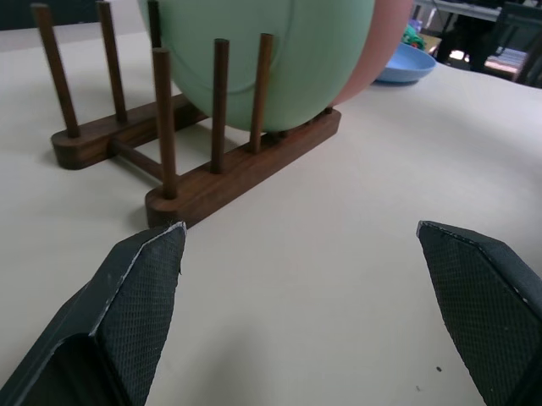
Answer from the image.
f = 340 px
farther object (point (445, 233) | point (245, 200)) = point (245, 200)
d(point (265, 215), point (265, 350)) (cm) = 9.6
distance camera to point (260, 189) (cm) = 24.7
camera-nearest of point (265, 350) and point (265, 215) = point (265, 350)
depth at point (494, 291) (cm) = 6.8
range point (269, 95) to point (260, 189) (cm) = 6.6
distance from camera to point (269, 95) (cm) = 22.8
